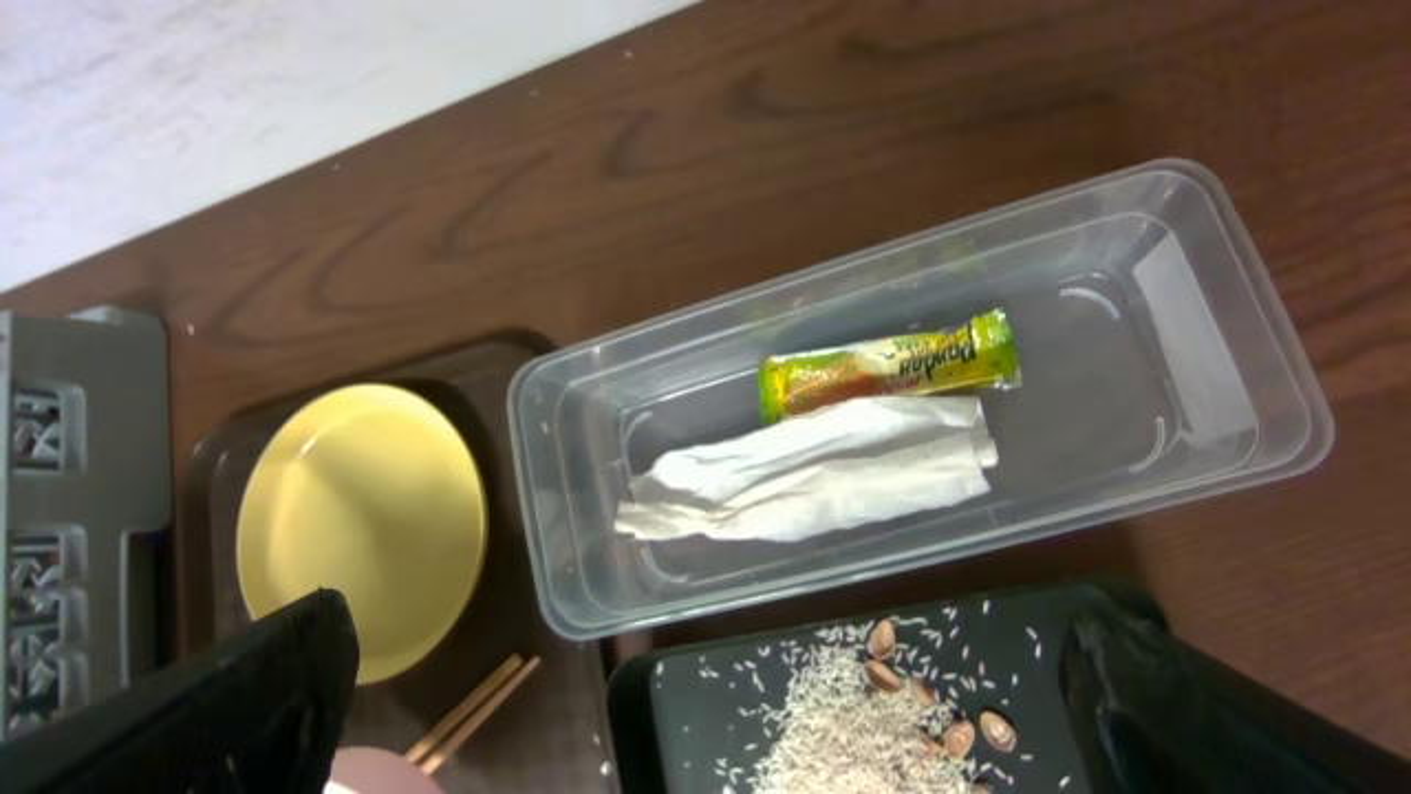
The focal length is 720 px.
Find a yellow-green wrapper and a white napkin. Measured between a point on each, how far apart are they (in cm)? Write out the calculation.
Yellow-green wrapper: at (962, 356), depth ≈ 36.4 cm
White napkin: at (874, 459), depth ≈ 35.9 cm
Offset in the image plane ≈ 7.0 cm
Depth offset = 36.4 − 35.9 = 0.5 cm
Total distance = √(offset in the image plane² + depth offset²) = √(7.0² + 0.5²) = 7.0 cm
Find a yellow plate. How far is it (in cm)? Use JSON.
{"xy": [364, 497], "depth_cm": 47.3}
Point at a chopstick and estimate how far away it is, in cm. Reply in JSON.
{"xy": [428, 753], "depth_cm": 42.9}
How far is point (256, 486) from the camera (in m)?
0.477
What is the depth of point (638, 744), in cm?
39.3
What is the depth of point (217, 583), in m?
0.496
